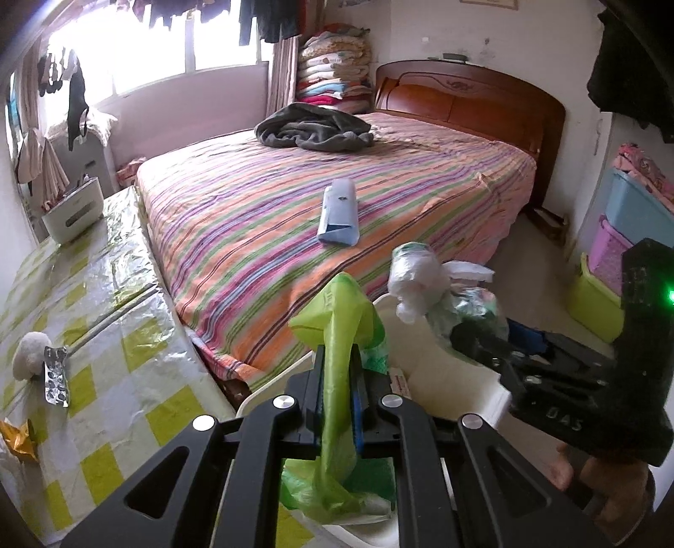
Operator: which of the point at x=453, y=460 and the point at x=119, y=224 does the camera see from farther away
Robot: point at x=119, y=224
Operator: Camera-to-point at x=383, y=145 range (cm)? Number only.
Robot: 84.1
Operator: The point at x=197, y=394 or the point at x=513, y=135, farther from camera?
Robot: point at x=513, y=135
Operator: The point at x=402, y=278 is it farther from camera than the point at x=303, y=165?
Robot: no
